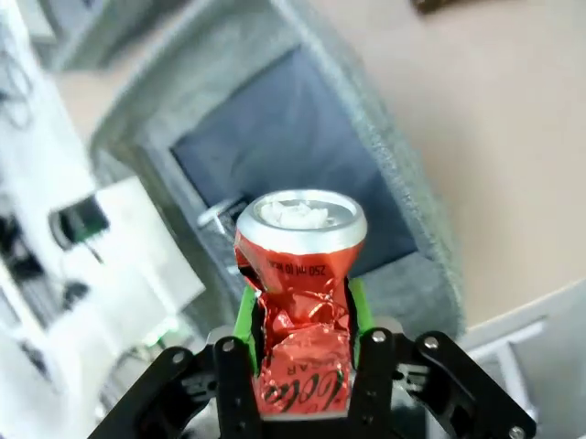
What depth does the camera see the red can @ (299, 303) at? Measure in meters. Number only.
0.122

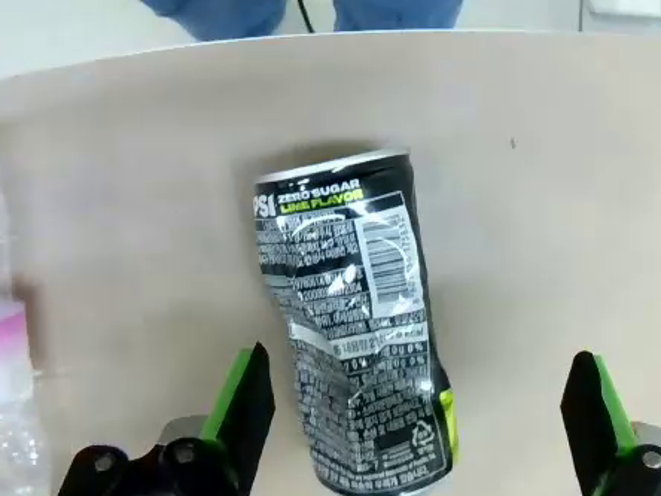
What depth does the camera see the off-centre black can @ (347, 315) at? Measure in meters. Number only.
0.156

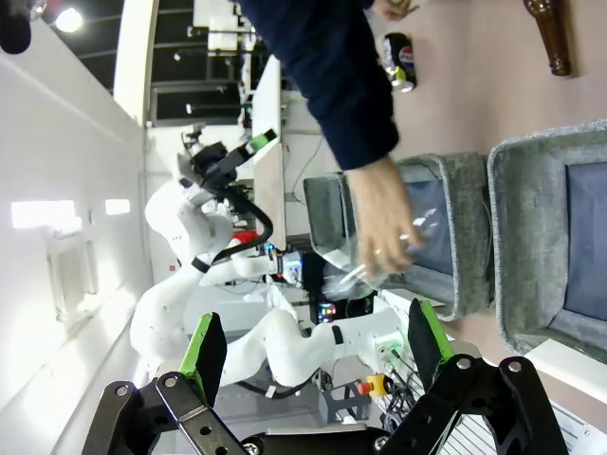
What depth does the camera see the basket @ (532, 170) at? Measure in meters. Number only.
0.312

